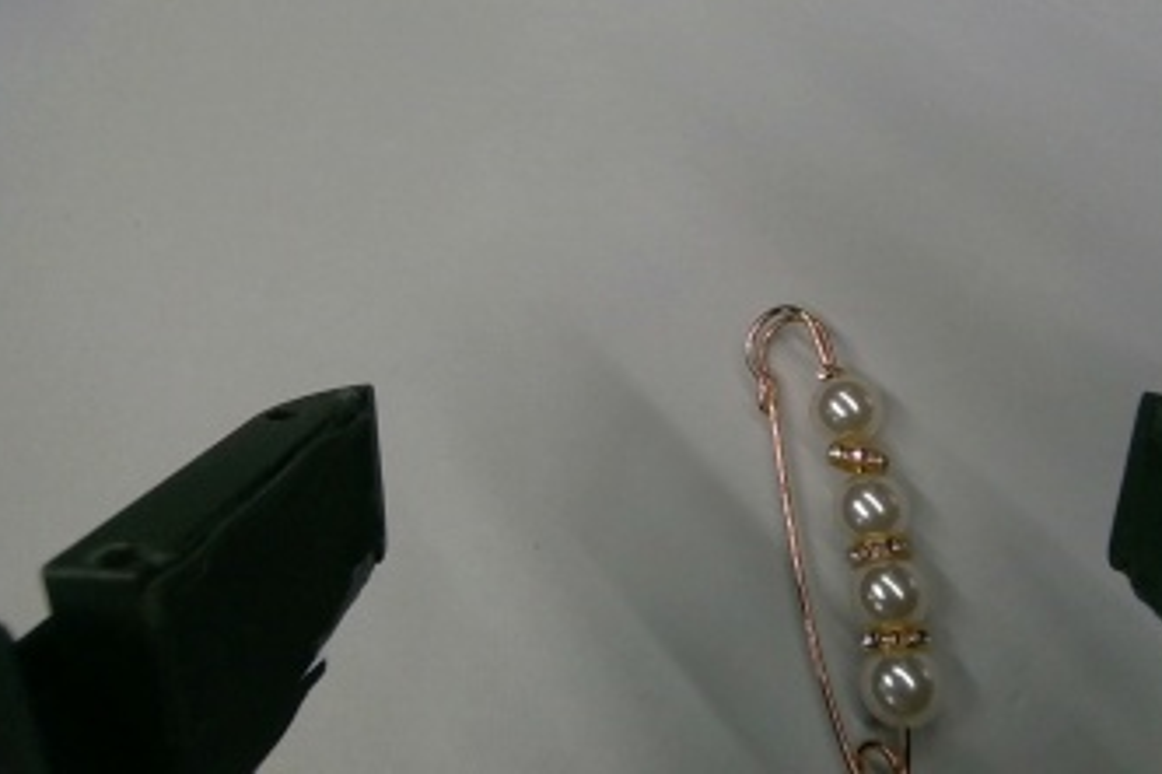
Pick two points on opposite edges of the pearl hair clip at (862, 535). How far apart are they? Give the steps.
True span ≈ 1.8 cm
Edge pixels: (789, 550), (902, 527)
Apparent span = √((902 − 789)² + (550 − 527)²) = 115 px
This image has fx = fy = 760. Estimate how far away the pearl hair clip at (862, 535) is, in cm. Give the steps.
Depth = focal length × true span ÷ apparent span = 760 × 1.8 ÷ 115 = 11.9 cm
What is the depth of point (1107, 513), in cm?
11.2
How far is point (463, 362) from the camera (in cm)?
14.8
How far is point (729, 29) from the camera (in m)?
0.159
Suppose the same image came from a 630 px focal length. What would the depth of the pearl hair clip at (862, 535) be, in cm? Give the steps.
Depth = focal length × true span ÷ apparent span = 630 × 1.8 ÷ 115 = 9.9 cm
